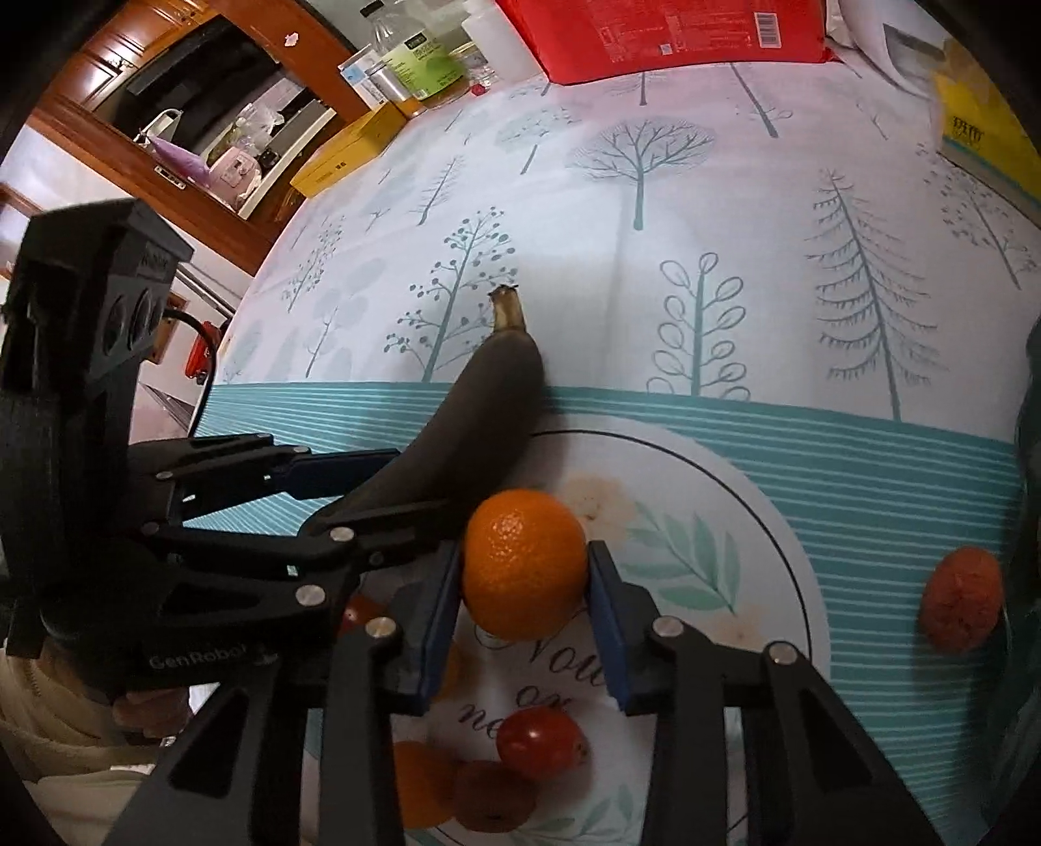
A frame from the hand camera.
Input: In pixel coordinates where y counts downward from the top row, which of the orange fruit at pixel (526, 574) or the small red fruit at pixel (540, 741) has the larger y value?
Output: the small red fruit
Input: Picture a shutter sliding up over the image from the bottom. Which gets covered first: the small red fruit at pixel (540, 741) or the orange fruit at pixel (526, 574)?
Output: the small red fruit
